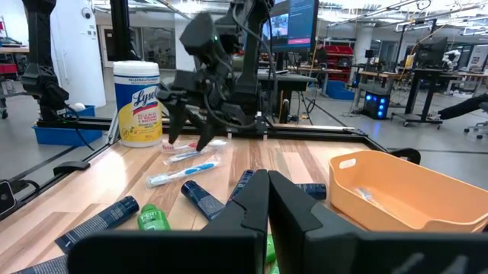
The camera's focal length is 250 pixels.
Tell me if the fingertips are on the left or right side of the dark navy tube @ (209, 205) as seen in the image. right
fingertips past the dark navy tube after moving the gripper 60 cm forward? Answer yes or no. Yes
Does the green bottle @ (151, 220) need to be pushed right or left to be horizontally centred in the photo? right
